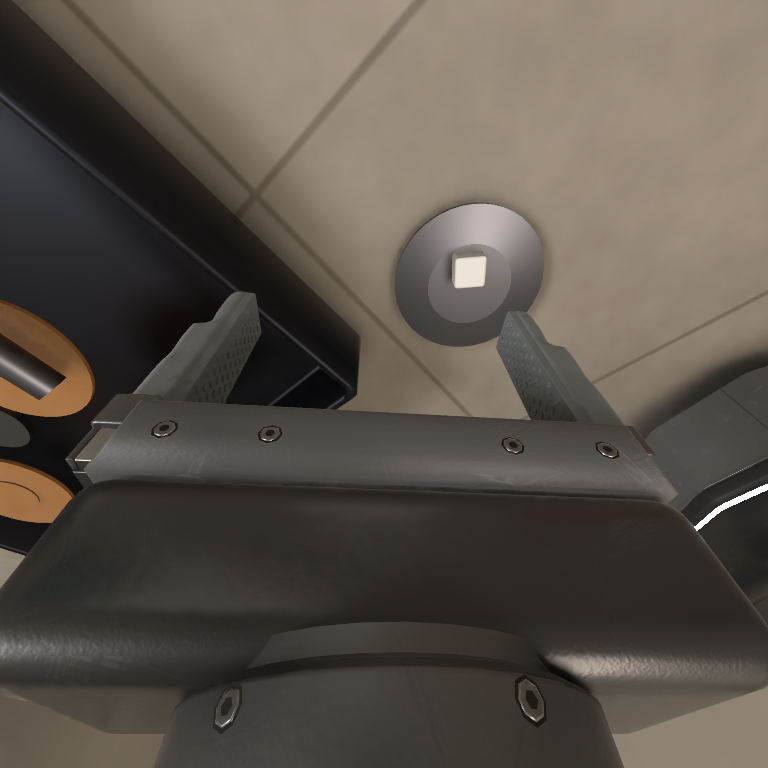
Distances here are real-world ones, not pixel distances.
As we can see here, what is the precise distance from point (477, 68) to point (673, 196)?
25.4 cm

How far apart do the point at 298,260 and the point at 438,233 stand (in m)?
0.167

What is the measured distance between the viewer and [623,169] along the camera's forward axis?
1.208 ft

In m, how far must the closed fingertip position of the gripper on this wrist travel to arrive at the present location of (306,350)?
0.214

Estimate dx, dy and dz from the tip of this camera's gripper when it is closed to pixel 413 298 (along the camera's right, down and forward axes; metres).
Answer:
(0.037, -0.078, 0.277)

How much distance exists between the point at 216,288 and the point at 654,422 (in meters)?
0.712

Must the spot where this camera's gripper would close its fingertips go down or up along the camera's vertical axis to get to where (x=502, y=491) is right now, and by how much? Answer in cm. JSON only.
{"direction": "down", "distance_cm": 4.9}

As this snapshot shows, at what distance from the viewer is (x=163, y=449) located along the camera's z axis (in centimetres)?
6.6

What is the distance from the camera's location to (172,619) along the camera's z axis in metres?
0.045

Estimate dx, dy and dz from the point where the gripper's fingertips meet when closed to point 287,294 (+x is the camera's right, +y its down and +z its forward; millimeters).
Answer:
(-104, -69, 222)

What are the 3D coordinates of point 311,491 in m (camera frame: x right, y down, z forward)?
(-0.013, 0.019, 0.062)

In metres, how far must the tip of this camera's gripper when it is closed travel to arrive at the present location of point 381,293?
0.302

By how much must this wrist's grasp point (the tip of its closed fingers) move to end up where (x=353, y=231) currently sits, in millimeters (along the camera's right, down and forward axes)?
(-34, -146, 242)

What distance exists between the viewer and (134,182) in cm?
28.3

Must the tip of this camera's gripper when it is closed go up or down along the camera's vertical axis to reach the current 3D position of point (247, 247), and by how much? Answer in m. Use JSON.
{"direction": "up", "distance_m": 0.115}

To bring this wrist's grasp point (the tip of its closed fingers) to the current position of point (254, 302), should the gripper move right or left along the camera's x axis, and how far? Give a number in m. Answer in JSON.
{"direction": "left", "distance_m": 0.054}

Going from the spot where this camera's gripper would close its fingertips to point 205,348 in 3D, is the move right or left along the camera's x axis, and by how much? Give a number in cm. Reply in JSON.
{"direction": "left", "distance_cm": 5.8}

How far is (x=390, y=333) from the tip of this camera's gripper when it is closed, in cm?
32.8

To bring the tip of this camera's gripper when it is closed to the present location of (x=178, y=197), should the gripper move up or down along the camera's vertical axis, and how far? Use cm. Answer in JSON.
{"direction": "up", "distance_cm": 14.1}

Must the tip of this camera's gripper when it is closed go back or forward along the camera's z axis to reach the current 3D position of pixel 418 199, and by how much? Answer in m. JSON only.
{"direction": "forward", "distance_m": 0.222}
